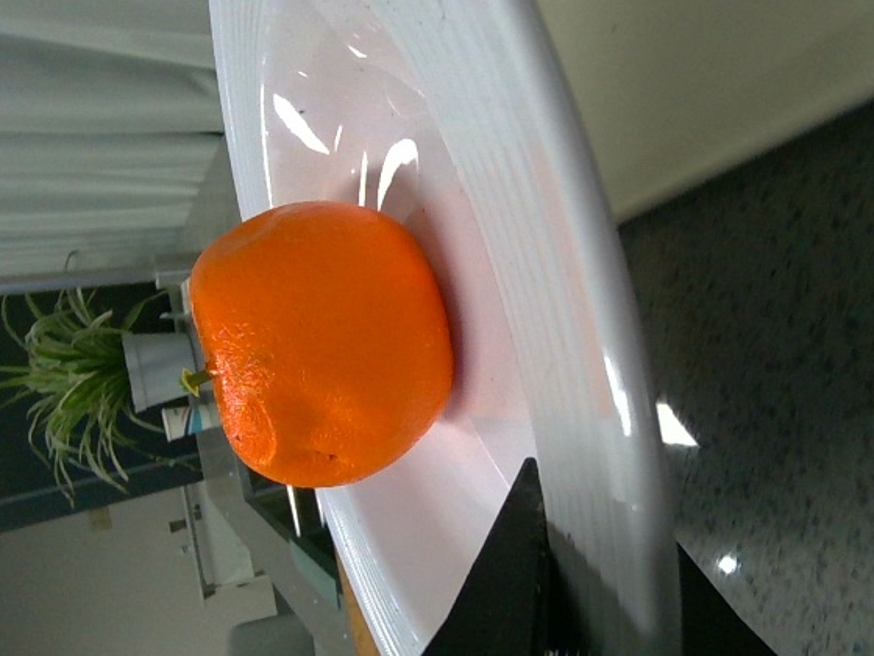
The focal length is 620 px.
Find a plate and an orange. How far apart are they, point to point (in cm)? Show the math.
Plate: at (394, 85), depth ≈ 14.4 cm
Orange: at (320, 320), depth ≈ 13.3 cm
Gap in the image plane ≈ 5.7 cm
Depth gap = 14.4 - 13.3 = 1.1 cm
Distance = √(gap in the image plane² + depth gap²) = √(5.7² + 1.1²) = 5.8 cm
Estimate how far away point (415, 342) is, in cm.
14.3
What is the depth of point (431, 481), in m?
0.189
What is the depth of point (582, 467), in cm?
6.7
